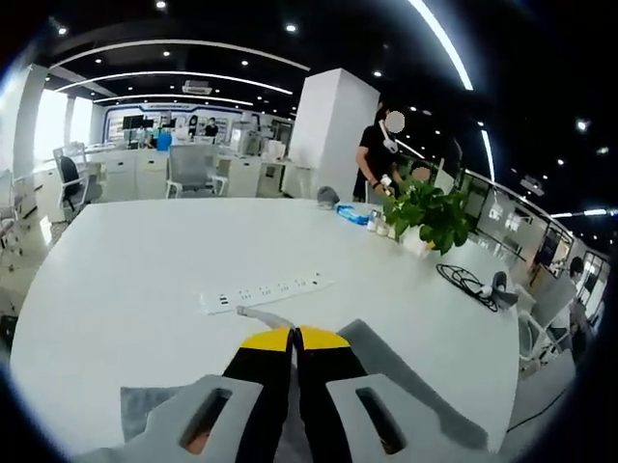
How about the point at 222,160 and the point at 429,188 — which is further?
the point at 222,160

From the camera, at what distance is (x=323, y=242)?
65.7cm

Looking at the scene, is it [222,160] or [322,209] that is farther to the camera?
[222,160]

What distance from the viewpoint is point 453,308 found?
43.7 centimetres

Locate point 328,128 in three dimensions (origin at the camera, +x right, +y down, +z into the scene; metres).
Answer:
(0.414, -1.688, 2.942)

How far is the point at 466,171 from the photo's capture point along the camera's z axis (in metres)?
4.352

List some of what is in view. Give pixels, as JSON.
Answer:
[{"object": "table", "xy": [125, 279]}]

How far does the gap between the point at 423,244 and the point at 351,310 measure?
1.655 ft

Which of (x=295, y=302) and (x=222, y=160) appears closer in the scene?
(x=295, y=302)

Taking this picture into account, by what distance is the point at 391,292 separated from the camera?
468 millimetres

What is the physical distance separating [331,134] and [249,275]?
314.2cm

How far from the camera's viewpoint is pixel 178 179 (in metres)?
1.792

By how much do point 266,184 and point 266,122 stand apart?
2740 millimetres

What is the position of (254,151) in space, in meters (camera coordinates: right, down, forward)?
(-0.826, -1.410, 3.229)

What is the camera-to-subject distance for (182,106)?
458.6 cm

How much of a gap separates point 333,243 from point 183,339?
527mm

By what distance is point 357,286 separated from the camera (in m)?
0.466

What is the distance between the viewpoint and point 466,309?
1.431ft
